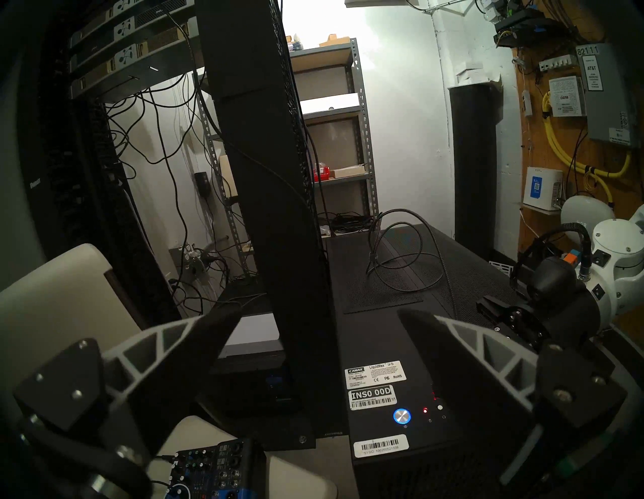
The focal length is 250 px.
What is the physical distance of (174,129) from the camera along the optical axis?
1415 millimetres

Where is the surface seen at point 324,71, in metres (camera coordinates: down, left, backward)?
(-1.151, -0.025, -1.489)

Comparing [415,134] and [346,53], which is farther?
[415,134]

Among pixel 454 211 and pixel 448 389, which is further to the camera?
pixel 454 211

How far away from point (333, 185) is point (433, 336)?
1700 millimetres

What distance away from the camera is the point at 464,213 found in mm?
1630

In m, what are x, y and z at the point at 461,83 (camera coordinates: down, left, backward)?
(-1.040, -0.893, -1.370)

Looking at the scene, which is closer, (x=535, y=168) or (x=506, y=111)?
(x=535, y=168)

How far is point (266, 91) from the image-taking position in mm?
427

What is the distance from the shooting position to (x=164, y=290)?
0.937 m

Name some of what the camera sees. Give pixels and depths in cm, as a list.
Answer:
- small mixer [216,466]: 34.0 cm
- red light [425,410]: 22.9 cm
- blue-lit button [401,415]: 22.9 cm

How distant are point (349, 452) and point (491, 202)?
1685mm

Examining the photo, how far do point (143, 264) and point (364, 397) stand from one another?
0.914 meters

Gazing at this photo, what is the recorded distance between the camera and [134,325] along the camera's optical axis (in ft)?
1.409

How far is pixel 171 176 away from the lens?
1351 millimetres

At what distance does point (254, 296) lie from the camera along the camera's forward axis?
49.51 inches

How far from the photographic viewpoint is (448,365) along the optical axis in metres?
0.078

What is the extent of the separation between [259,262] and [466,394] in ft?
1.685
